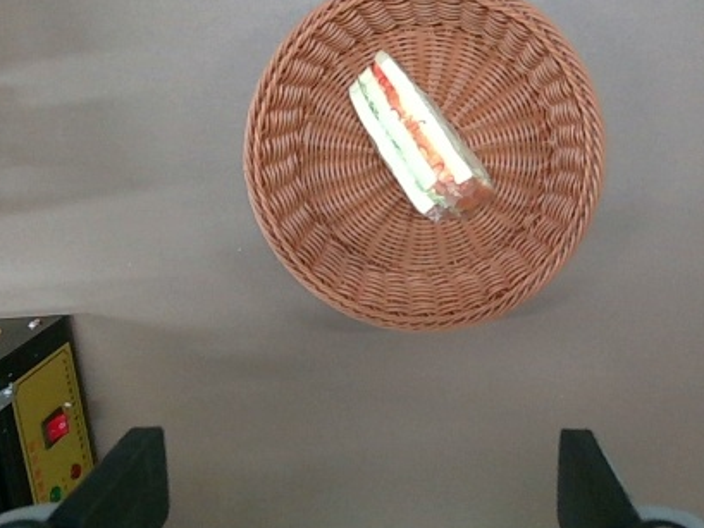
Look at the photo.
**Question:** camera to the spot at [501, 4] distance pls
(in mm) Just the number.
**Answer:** 494

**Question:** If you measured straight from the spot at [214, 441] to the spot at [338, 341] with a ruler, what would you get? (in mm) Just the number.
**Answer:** 164

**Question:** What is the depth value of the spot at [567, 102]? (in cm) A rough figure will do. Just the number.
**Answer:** 52

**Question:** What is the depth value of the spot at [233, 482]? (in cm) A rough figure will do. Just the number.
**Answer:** 70

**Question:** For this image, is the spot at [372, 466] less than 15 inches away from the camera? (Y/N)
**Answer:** N

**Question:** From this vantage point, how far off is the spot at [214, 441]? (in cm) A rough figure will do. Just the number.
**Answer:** 69

